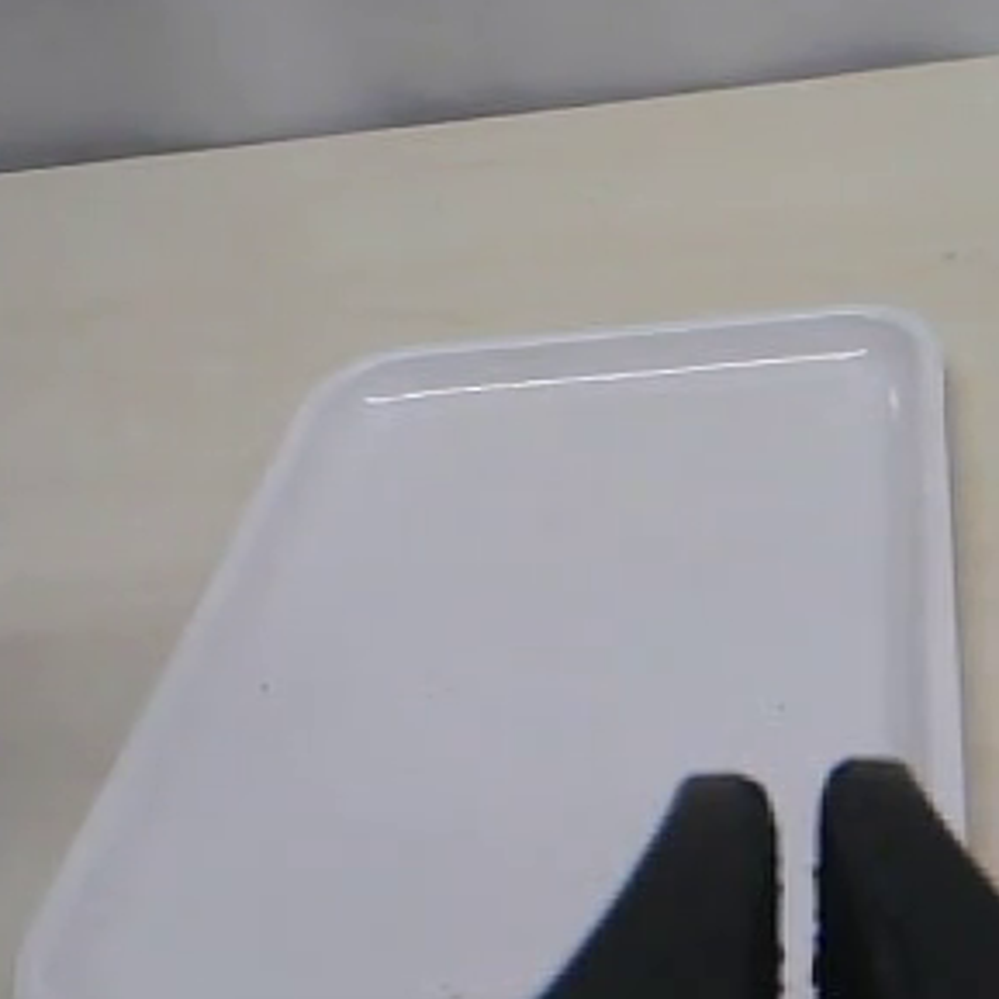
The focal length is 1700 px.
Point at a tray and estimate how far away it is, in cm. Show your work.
Pixel: (558, 634)
Edges: (155, 697), (960, 692)
Size in the image = sqrt((960 - 155)^2 + (697 - 692)^2) = 805 px
Physical size: about 19.6 cm
Distance = focal length * physical size / size in the image = 1700 * 19.6 / 805 = 41.4 cm
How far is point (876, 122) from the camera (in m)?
0.667
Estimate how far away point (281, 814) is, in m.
0.394
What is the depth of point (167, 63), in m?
0.720
